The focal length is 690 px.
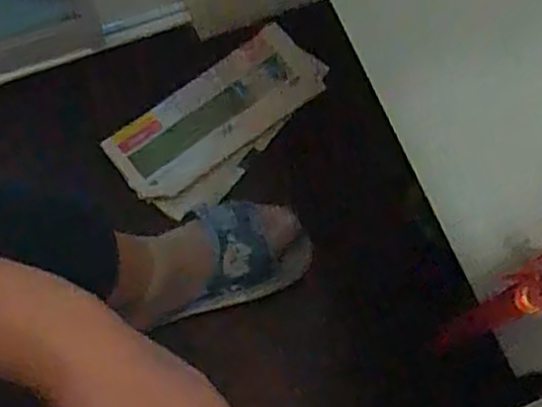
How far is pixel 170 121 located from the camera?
2.746 ft

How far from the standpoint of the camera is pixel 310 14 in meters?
0.920

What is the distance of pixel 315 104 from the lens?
2.930 feet

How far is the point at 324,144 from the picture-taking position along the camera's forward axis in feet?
2.879

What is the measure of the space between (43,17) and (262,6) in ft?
0.927

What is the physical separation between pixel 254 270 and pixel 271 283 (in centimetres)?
2.7

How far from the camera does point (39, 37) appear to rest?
0.823 meters

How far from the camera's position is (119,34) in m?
0.879

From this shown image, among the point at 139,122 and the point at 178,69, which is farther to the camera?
the point at 178,69

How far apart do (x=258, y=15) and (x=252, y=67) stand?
8.6cm

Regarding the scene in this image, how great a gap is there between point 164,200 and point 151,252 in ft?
0.463

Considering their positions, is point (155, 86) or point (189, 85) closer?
point (189, 85)

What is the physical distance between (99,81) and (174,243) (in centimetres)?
31.7

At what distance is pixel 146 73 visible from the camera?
92.9cm

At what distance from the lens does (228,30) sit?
0.928m

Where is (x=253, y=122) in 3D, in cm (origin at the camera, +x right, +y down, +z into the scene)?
(-2.2, -10.1, 85.8)

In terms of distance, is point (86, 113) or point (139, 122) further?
point (86, 113)

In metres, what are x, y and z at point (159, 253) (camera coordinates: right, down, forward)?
(-0.112, 0.050, 0.690)

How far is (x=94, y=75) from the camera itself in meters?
0.895

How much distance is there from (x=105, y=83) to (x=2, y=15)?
0.169 meters

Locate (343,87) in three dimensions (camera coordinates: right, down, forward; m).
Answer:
(0.094, -0.151, 0.907)
